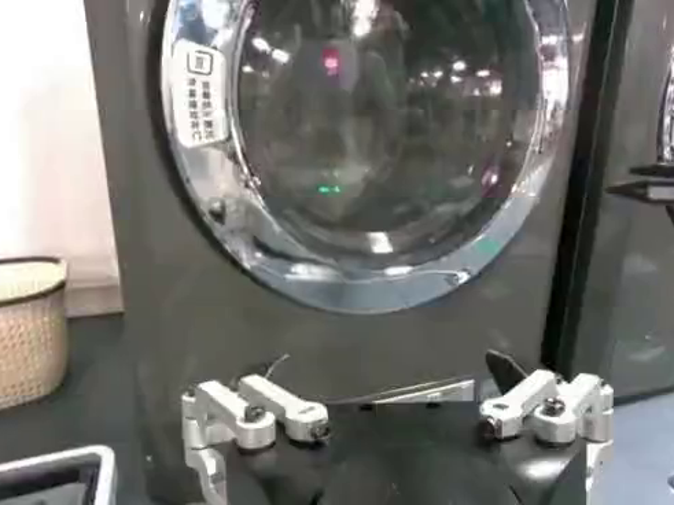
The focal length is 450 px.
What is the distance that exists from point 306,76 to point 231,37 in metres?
0.122

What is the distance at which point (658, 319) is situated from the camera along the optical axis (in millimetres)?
839

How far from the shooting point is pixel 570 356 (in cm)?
81.0

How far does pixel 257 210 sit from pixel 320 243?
0.100 meters

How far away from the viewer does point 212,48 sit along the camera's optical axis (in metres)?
0.484

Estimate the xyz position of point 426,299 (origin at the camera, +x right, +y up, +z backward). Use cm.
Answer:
(12.8, -6.8, -63.9)

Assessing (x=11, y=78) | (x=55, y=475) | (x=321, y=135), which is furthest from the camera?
(x=11, y=78)

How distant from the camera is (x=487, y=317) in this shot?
74.9 centimetres

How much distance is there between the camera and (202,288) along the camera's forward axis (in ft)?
1.914

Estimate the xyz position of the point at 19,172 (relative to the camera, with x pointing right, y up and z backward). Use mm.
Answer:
(-736, 187, -1113)

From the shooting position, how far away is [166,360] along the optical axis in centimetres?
59.8

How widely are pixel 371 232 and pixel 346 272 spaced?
85 millimetres

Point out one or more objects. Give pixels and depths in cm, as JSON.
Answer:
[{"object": "dryer door", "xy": [360, 139], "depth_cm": 62.5}]

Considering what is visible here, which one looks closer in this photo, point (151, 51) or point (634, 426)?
point (151, 51)

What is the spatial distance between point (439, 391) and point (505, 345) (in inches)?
5.89

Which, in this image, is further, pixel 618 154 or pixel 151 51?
pixel 618 154

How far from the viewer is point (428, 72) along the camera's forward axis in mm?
630

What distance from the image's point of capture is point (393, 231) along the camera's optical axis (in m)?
0.658
